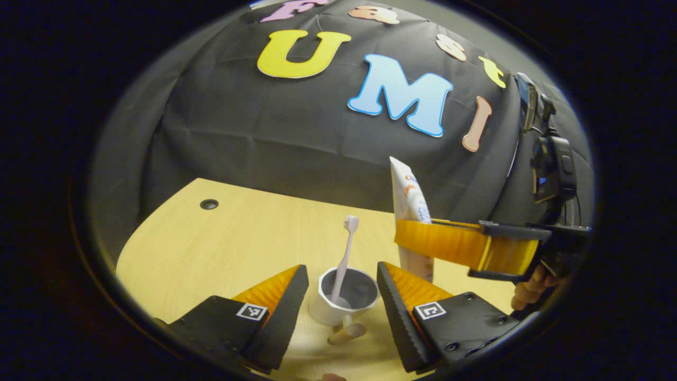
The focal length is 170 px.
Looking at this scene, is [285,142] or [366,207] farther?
[366,207]

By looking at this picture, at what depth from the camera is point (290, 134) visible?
515 mm

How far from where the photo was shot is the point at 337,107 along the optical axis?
1.628ft

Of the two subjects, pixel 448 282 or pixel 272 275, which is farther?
pixel 448 282

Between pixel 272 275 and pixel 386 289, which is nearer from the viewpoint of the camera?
pixel 386 289

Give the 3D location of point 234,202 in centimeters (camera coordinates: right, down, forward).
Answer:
(-30.9, 2.5, 42.8)

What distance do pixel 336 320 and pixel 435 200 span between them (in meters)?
0.728

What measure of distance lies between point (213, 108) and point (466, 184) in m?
1.126

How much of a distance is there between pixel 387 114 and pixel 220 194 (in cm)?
64.5

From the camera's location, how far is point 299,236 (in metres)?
0.391

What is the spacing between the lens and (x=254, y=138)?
501 mm

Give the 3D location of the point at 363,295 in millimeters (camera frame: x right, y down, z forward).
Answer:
(36, 171, 212)

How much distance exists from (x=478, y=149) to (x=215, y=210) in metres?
1.071

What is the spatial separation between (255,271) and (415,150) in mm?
676

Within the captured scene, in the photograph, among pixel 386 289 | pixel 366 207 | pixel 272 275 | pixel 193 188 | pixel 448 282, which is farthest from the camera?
pixel 366 207

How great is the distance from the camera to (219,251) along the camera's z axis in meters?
0.260

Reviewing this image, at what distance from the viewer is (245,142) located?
0.500 meters

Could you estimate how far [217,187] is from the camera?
47.4 centimetres

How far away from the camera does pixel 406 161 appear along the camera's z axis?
2.021 ft

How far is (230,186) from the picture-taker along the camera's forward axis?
50.7 centimetres

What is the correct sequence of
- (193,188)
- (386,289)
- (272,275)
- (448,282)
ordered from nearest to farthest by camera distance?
1. (386,289)
2. (272,275)
3. (448,282)
4. (193,188)

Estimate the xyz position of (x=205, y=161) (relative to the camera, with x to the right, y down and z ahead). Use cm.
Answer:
(-52.2, -15.0, 49.5)

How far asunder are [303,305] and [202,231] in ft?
0.927
